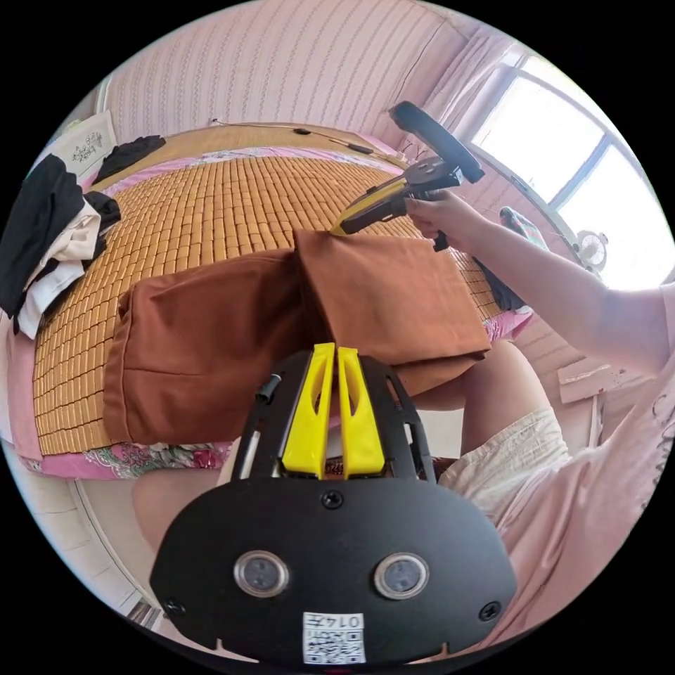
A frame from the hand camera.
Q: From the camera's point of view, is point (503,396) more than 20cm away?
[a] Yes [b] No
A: a
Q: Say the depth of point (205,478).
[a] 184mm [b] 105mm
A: a
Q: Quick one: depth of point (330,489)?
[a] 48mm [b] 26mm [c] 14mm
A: a
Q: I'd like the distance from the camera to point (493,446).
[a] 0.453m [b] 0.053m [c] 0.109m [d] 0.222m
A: d
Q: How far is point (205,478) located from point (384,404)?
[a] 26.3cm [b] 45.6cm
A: a
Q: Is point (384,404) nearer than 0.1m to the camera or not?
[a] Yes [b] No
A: a
